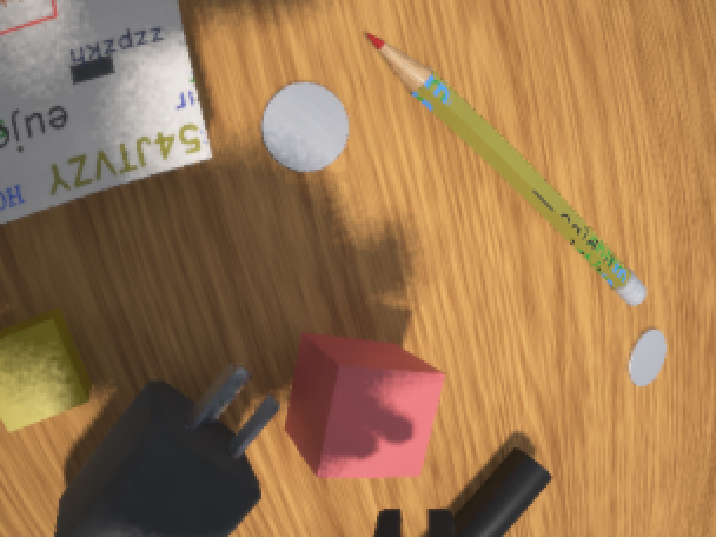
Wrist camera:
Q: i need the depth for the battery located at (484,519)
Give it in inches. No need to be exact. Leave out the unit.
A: 7
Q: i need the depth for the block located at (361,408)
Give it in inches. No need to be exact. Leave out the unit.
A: 5
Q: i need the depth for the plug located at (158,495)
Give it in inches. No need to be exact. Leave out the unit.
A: 4
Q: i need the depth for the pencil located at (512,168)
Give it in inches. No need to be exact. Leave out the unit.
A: 6
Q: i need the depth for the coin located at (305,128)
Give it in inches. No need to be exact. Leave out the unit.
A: 6
